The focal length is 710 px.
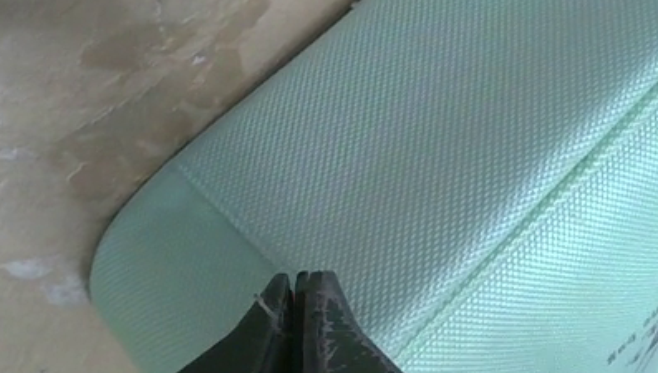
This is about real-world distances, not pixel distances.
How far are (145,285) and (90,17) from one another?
2.72 inches

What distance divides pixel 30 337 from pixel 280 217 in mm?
88

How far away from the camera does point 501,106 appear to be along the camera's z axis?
17.0 cm

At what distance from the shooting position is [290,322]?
118 mm

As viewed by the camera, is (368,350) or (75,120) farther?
(75,120)

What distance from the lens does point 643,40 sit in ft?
0.55

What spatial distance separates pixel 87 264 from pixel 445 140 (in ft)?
0.35

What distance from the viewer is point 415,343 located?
15.7cm

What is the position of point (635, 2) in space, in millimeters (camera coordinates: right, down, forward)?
(76, -46, 174)

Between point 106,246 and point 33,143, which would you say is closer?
point 33,143

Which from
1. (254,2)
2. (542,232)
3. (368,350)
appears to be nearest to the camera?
(368,350)

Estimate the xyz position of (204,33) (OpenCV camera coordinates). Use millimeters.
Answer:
(-33, -40, 186)

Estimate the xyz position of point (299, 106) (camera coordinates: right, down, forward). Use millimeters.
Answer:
(-8, -21, 188)

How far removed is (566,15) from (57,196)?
0.14 m

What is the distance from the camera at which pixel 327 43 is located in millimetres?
197

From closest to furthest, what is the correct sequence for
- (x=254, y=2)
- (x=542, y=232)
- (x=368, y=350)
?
(x=368, y=350) < (x=542, y=232) < (x=254, y=2)

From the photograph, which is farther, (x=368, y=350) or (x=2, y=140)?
(x=2, y=140)

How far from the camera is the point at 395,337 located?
0.15 metres

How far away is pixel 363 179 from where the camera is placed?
0.17 meters

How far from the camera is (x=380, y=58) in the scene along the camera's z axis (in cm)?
18.9

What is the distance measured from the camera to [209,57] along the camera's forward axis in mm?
191

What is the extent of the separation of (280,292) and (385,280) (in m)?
0.03

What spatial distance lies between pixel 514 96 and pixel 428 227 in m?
0.04
